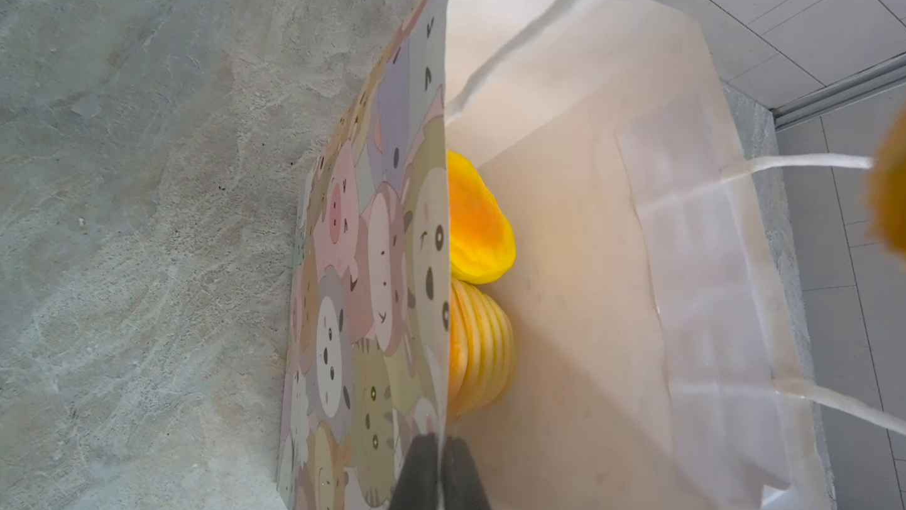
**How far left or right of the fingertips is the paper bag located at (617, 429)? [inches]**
3.8 inches to the right.

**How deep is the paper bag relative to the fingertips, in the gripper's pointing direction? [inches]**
~3.4 inches.

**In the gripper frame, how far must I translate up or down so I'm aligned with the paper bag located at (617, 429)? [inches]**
4.2 inches down.

